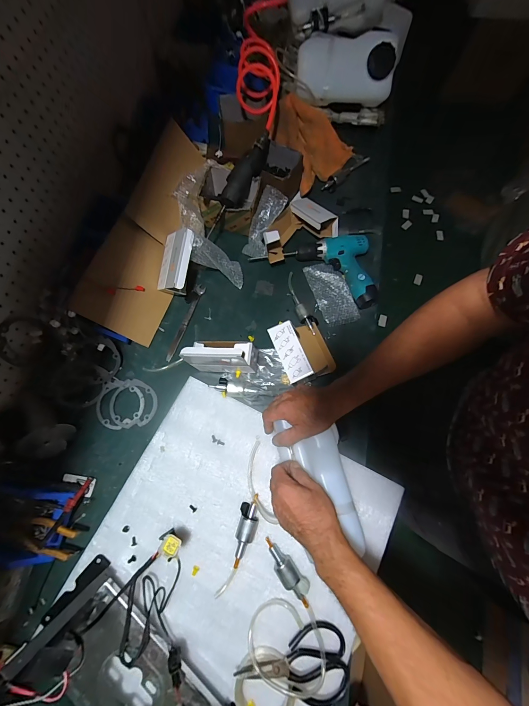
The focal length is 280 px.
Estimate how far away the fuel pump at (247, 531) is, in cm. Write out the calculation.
Opposite edges: (249, 502), (236, 570)
Physical span ≈ 13.1 cm
Apparent span = √((249 - 236)² + (570 - 502)²) = 69 px
Distance = focal length · physical span / apparent span = 280 · 13.1 / 69 = 53.2 cm
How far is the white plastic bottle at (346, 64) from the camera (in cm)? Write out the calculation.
Opposite edges: (296, 68), (395, 68)
Physical span ≈ 26.3 cm
Apparent span = 395 - 296 = 99 px
Distance = focal length · physical span / apparent span = 280 · 26.3 / 99 = 74.4 cm
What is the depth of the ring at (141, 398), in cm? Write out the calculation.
Opposite edges: (107, 404), (157, 404)
Physical span ≈ 11.0 cm
Apparent span = 157 - 107 = 50 px
Distance = focal length · physical span / apparent span = 280 · 11.0 / 50 = 61.6 cm
